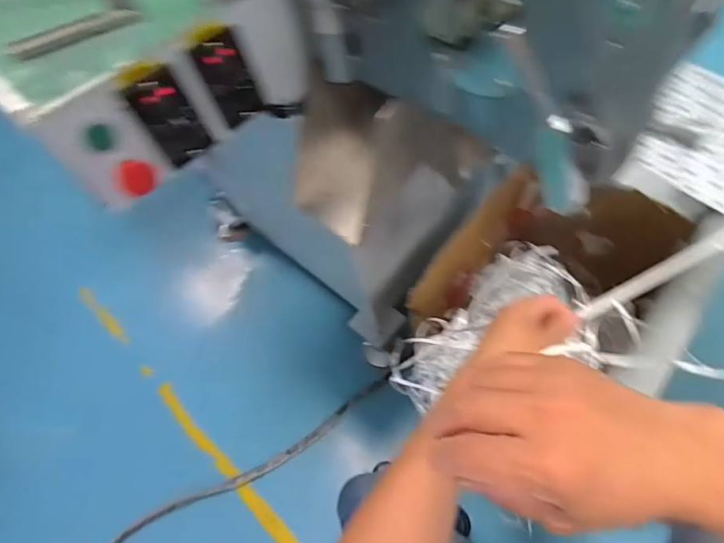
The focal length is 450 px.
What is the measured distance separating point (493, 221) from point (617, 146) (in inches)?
28.61

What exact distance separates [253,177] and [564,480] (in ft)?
4.020

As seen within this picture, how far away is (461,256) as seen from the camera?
98.2 centimetres

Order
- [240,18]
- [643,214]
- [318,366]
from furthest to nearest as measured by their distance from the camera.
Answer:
[318,366]
[643,214]
[240,18]

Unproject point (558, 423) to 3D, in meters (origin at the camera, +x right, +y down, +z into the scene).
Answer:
(0.097, 0.074, 0.208)

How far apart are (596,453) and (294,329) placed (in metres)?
1.404

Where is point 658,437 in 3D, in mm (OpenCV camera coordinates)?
(147, 82, 205)

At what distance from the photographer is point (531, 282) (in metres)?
0.662

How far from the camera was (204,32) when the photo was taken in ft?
1.586

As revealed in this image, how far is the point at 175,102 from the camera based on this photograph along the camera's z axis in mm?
503

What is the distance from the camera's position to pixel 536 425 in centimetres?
21.3

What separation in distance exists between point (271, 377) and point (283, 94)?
51.92 inches

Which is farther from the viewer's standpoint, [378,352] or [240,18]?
[378,352]

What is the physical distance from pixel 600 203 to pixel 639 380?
55.7 cm

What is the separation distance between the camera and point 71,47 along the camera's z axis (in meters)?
0.456

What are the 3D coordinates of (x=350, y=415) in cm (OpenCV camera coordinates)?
(-2.3, 38.6, 122.0)

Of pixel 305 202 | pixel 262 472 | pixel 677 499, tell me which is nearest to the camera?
pixel 677 499

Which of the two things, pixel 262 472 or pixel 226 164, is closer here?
pixel 262 472

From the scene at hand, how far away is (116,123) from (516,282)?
556 mm

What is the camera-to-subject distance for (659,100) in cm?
53.5

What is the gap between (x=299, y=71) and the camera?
0.584 metres

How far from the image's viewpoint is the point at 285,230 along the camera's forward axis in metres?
1.371

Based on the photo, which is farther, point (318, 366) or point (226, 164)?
point (318, 366)
